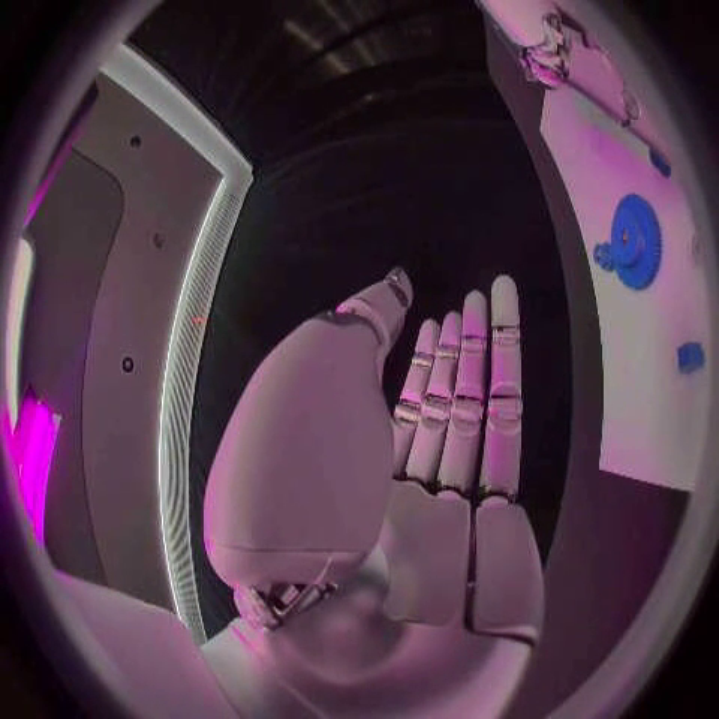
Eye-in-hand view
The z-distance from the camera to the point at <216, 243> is 102.2cm.
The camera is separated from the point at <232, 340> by 82.3cm.
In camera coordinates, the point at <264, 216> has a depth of 90.3cm.
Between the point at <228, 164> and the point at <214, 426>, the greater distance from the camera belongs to the point at <228, 164>.
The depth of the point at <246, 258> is 90.1cm.
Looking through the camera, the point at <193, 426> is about 95.1cm away.
